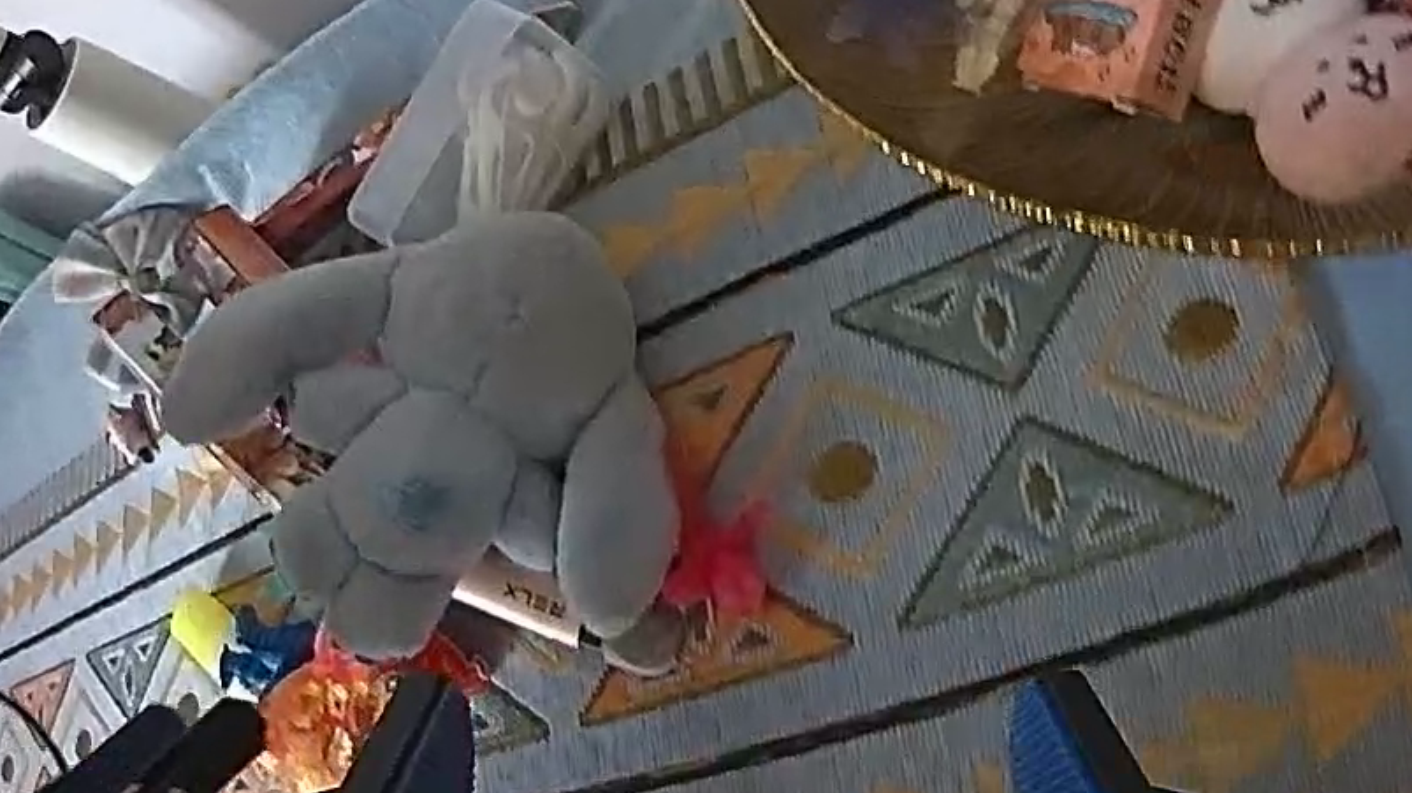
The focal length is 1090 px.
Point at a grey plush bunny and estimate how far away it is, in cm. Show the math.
Location: (472, 387)
Opposite edges: (277, 519), (658, 418)
Size in the image = √((658 - 277)² + (519 - 418)²) = 394 px
Physical size ≈ 10.8 cm
Distance from the camera = focal length × physical size / size in the image = 1090 × 10.8 / 394 = 29.9 cm
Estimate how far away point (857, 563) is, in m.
0.276
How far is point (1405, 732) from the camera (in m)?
0.196
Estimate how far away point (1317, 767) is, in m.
0.204
